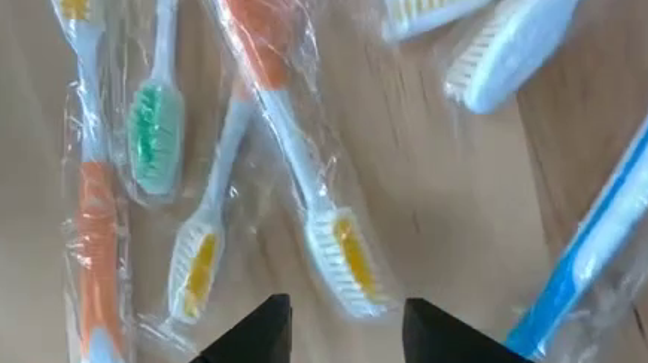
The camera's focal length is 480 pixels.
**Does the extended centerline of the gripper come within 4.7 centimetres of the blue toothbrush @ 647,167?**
no

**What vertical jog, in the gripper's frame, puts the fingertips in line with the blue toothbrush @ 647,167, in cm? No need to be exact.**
up by 3 centimetres

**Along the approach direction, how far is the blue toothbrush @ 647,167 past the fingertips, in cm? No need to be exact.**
approximately 3 centimetres

